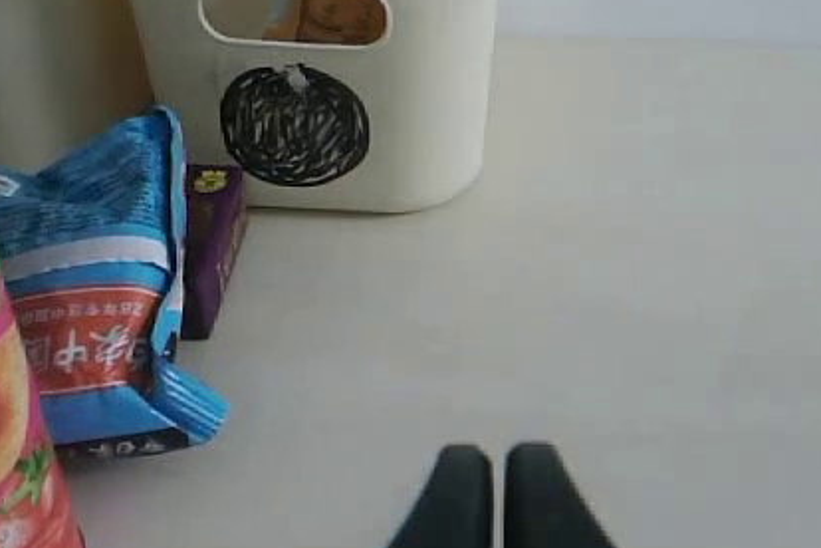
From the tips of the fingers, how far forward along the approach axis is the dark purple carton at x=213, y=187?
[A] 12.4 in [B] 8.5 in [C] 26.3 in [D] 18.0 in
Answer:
[A] 12.4 in
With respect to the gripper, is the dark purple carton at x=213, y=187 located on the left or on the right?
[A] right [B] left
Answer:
[B] left
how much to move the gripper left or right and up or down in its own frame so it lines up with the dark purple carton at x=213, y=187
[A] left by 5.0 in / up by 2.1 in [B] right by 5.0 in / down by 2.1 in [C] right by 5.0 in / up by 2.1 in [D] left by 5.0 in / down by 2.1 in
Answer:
[D] left by 5.0 in / down by 2.1 in
